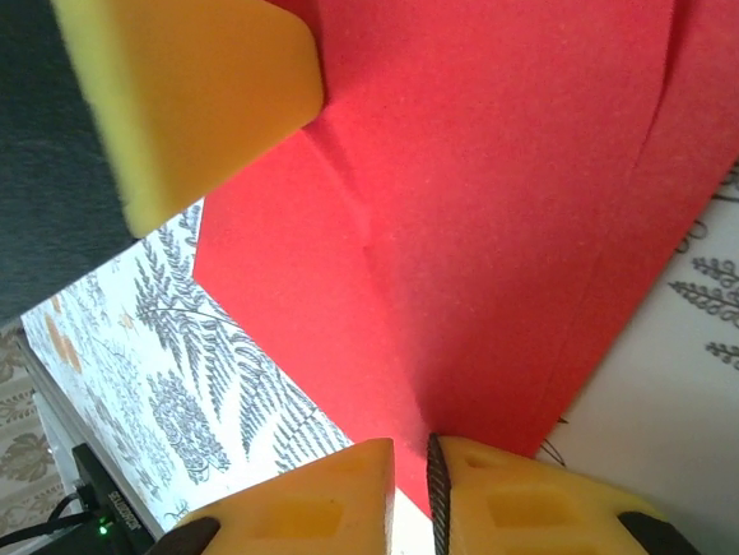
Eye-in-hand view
Q1. Q: how far are the fingertips from the red sheet at (446, 249)? Tell me briefly.
A1. About 0.042 m from the red sheet at (446, 249).

